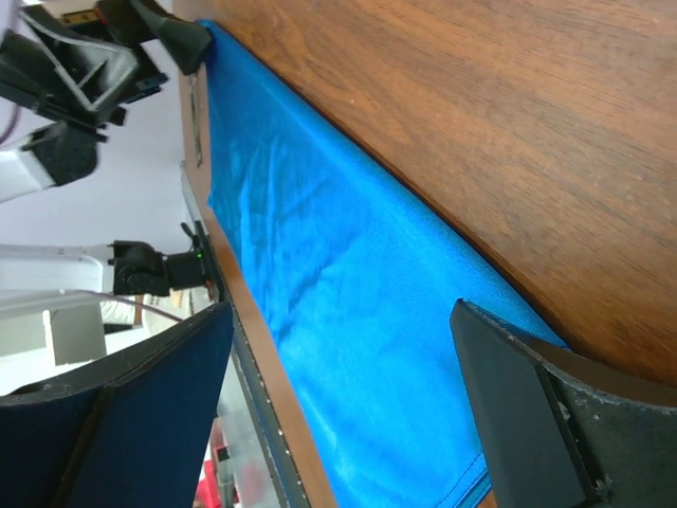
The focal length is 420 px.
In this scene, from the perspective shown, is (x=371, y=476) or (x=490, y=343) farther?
(x=371, y=476)

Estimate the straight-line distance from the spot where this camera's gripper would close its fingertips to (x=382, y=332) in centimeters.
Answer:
6.4

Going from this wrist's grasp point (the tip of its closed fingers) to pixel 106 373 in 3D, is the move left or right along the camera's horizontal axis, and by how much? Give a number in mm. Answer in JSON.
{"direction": "left", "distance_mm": 46}

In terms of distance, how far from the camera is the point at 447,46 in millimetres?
137

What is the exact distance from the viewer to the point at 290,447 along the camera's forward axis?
43.5 centimetres

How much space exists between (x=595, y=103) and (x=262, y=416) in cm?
50.5

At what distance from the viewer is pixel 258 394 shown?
51.8 cm

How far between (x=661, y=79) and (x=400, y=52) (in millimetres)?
98

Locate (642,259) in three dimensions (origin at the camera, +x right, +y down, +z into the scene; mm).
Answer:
(68, 0, 94)

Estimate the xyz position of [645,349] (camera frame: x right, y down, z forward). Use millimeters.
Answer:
(70, 21, 96)

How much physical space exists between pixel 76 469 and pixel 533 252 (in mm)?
117

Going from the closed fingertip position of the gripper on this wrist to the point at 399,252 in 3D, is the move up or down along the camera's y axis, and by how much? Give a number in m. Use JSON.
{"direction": "up", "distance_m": 0.021}

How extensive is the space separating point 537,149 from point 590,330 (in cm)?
5.0

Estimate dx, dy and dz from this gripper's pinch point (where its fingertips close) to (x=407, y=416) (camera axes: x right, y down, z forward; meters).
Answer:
(0.031, 0.057, 0.050)

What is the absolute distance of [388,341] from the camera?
0.668 ft

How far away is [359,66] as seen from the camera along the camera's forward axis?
189mm

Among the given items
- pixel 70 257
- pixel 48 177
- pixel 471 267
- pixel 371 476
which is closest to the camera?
pixel 471 267

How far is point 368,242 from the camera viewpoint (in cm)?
20.5

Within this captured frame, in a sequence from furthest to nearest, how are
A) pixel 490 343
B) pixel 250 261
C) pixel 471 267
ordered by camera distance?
1. pixel 250 261
2. pixel 471 267
3. pixel 490 343

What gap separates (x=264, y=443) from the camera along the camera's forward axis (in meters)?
0.523

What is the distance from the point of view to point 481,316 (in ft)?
0.422

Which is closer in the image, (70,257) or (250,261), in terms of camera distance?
(250,261)

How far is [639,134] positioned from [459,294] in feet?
0.244

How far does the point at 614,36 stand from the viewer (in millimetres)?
92

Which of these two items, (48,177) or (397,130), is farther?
(48,177)

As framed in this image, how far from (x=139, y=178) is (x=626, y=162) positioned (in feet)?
3.038

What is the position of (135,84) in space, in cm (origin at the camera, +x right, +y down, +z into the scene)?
(-22.9, -19.1, 44.7)
